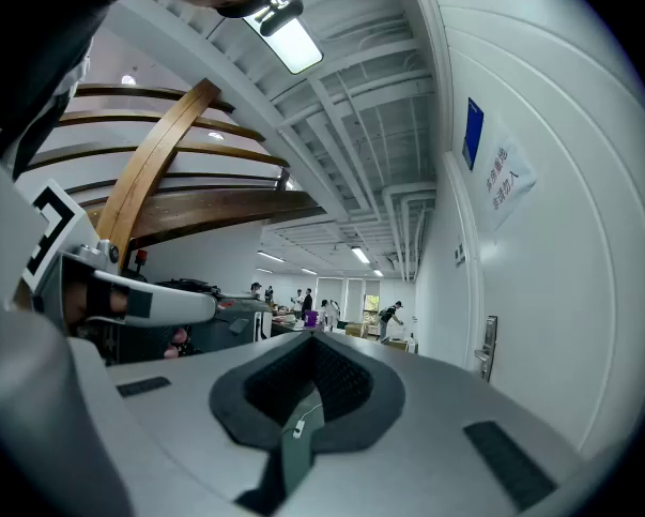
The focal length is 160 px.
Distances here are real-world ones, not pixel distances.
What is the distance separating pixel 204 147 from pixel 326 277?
177.05 inches

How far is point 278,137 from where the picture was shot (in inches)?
43.13

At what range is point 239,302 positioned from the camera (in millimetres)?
1073

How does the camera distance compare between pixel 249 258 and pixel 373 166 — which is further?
pixel 249 258

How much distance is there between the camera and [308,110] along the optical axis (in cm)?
85.0

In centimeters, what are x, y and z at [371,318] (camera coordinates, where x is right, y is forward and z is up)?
(142.8, 444.9, -173.1)

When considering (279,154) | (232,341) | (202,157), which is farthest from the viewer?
(202,157)

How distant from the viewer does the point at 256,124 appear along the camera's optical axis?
972mm

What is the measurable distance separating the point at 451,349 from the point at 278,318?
1562 millimetres

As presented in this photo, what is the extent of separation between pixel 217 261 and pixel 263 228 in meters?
1.14

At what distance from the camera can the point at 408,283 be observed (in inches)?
163.62

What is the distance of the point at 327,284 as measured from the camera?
493.8cm

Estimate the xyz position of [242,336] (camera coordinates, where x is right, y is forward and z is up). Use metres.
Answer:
(-0.530, 0.950, -0.525)

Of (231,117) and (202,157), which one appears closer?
(231,117)

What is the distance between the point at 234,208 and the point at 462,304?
1.54 metres

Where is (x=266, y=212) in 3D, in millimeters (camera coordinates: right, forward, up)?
(-453, 1249, 377)

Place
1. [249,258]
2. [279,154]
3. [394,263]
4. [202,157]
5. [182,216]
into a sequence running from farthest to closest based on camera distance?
[394,263] → [249,258] → [202,157] → [279,154] → [182,216]

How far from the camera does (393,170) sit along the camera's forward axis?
1.55 metres

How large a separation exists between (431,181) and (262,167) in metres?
2.85

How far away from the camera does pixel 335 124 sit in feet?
2.98

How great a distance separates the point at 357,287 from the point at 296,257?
200.8cm

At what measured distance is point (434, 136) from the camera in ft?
2.99
